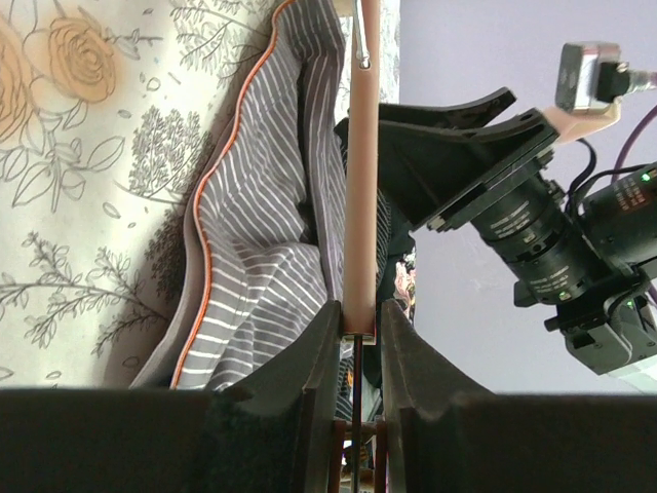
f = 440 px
(1) In this image, which is closer: the spot at 567,367 or the spot at 262,307? Reply in plain English.
Solution: In the depth comparison of the spot at 567,367 and the spot at 262,307, the closer one is the spot at 262,307.
(2) The spot at 167,352 — depth? Reply in plain English.
Solution: The depth of the spot at 167,352 is 17 cm.
(3) Ranking the spot at 449,210 and the spot at 225,151 by distance from the camera, which comes out farther? Reply in plain English.
Solution: Ranking the spot at 449,210 and the spot at 225,151 by depth, the farther comes out as the spot at 449,210.
